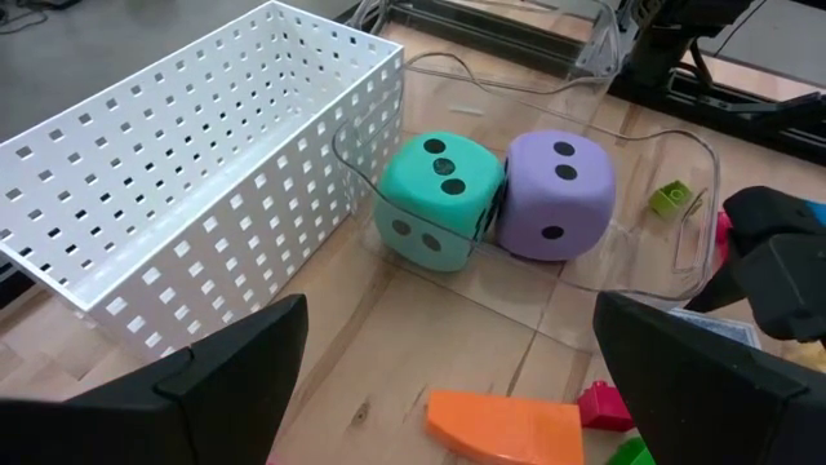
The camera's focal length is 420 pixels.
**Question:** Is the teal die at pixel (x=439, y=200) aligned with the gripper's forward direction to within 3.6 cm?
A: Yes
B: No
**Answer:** A

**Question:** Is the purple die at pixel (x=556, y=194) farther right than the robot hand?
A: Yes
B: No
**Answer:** A

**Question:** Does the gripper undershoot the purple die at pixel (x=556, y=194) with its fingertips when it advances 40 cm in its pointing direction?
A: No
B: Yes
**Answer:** A

